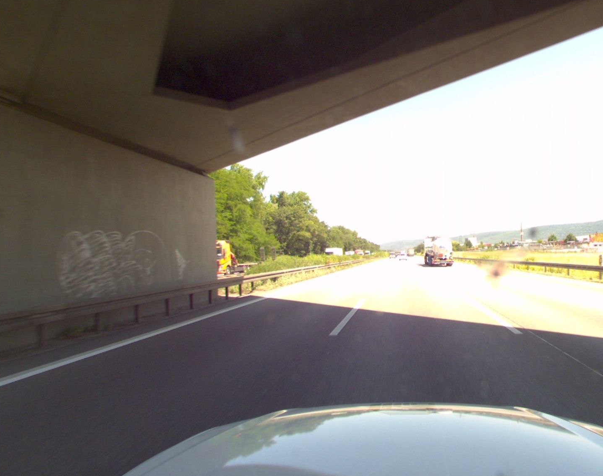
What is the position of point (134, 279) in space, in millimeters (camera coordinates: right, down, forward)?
(-4312, 1136, 12360)

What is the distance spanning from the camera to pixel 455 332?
7076 millimetres

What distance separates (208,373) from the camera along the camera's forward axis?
5.63 m

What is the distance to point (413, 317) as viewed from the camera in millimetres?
9031

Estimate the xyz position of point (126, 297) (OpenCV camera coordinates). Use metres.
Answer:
(-3.81, 1.36, 10.42)

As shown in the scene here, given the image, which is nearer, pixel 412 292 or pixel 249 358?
pixel 249 358

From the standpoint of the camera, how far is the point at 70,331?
10.1 m

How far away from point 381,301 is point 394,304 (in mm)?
987

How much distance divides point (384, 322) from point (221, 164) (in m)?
9.64

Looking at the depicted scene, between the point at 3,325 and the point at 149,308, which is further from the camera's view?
the point at 149,308

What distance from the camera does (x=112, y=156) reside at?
1180 cm

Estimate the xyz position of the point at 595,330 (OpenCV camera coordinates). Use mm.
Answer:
(5463, 1709, 6514)

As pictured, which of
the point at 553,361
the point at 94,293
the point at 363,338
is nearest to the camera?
the point at 553,361

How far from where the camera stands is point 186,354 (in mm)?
6765

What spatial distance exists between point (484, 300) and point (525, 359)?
6931mm

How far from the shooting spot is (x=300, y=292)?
16.8 metres

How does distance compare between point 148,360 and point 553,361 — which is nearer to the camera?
point 553,361

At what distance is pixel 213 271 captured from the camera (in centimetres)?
1683

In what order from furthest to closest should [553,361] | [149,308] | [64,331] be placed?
[149,308], [64,331], [553,361]

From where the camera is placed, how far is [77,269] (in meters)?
10.5

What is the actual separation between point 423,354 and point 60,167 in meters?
8.77

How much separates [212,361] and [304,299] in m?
7.94

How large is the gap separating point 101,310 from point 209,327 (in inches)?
89.0
